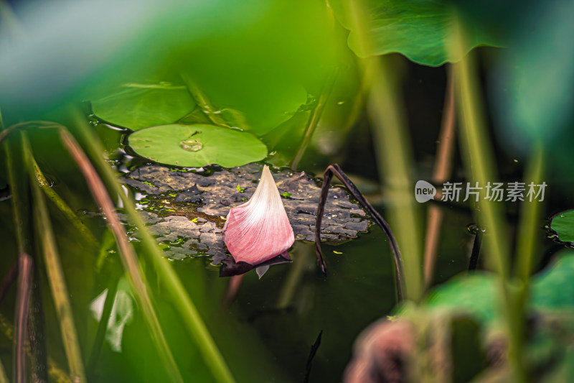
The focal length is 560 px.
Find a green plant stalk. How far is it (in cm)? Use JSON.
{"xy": [488, 207], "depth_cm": 50.9}
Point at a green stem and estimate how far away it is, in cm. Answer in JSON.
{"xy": [396, 169], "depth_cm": 67.2}
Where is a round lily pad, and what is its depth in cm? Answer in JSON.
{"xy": [197, 146], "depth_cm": 81.2}
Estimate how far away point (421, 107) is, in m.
0.94
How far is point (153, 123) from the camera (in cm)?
85.2
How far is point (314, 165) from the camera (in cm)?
85.5
